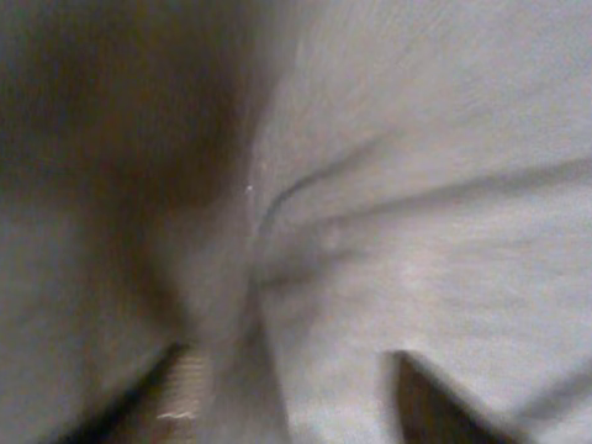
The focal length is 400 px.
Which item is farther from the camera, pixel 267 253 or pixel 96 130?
pixel 267 253

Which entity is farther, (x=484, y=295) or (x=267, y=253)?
(x=484, y=295)

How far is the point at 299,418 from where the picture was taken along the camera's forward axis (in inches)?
6.21

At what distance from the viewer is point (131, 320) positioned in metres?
0.128

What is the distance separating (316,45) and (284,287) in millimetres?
74

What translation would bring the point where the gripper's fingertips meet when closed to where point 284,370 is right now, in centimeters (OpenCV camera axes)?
(-0.3, 2.1, 5.1)

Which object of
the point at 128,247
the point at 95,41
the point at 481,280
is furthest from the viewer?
the point at 481,280

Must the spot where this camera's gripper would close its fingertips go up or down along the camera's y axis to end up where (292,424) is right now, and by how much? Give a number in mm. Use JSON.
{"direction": "down", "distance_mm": 47}

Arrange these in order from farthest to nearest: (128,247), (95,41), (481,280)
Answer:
(481,280) → (128,247) → (95,41)

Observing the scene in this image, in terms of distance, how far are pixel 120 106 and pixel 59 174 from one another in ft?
0.083

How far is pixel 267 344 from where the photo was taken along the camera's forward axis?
0.462ft

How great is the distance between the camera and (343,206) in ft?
0.409

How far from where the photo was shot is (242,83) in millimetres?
106

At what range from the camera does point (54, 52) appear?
9.6 centimetres

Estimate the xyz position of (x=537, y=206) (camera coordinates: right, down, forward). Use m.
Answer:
(0.083, -0.005, 0.136)

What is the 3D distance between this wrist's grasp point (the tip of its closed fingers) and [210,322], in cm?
4.7

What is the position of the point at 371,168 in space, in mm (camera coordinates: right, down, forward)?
(23, -16, 121)

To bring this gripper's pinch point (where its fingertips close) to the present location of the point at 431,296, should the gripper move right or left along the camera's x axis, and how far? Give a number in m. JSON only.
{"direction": "right", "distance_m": 0.050}

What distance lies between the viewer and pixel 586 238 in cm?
14.6

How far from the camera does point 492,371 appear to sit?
16.5 cm

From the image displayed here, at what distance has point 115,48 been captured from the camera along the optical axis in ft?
0.322

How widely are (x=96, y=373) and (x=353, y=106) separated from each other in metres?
0.120

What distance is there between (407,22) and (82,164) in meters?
0.095

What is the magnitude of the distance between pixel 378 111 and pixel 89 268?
0.097 meters

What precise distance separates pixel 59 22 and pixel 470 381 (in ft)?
0.609

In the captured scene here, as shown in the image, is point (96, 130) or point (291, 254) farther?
point (291, 254)

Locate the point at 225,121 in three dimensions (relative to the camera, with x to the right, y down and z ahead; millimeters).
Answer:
(-19, -27, 109)
